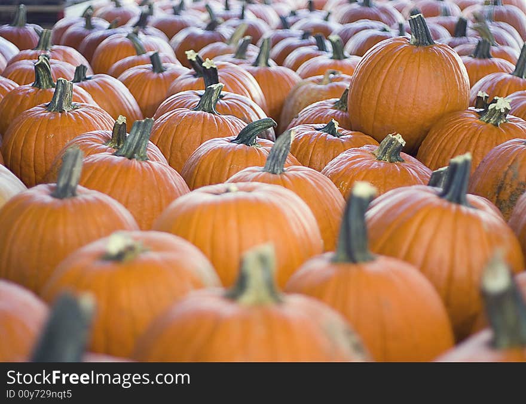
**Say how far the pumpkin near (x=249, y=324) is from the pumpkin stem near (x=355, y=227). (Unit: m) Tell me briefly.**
Close to 0.26 meters.

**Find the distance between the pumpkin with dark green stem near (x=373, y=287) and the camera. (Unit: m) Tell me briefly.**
Maybe 1.42 meters.

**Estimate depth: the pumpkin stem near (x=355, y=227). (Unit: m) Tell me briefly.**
Roughly 1.43 meters.

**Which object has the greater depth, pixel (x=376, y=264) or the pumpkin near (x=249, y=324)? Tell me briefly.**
Pixel (x=376, y=264) is the more distant one.

